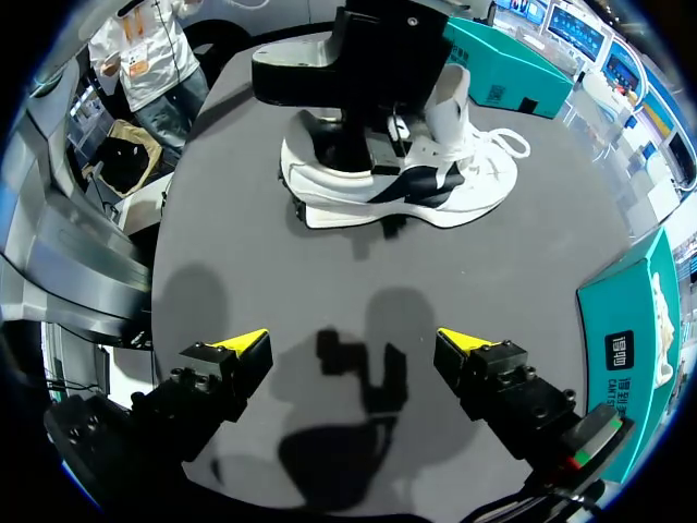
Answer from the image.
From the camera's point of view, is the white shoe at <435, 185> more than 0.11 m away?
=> Yes
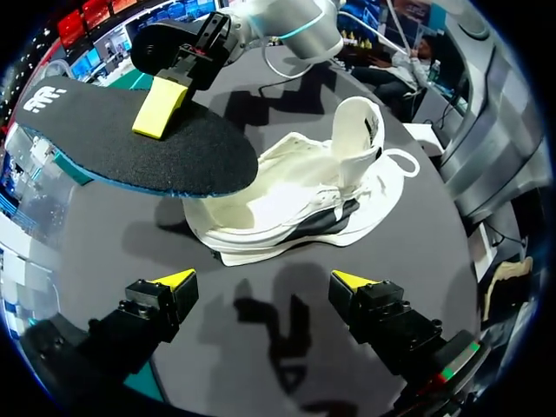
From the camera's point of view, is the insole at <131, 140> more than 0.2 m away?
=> No
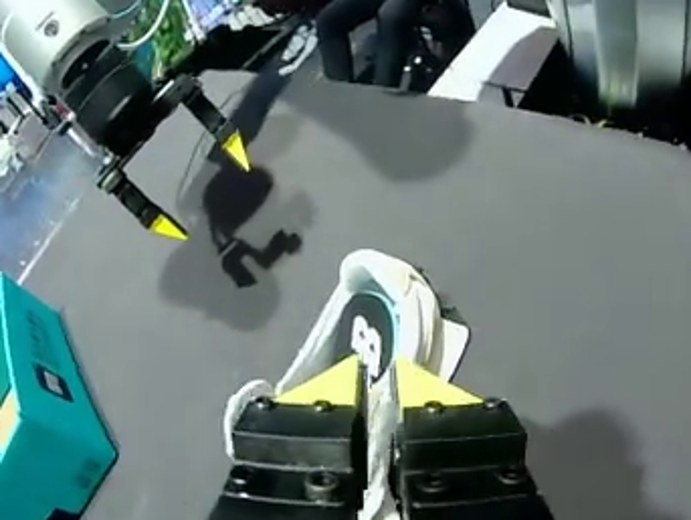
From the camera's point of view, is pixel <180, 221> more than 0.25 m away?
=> Yes
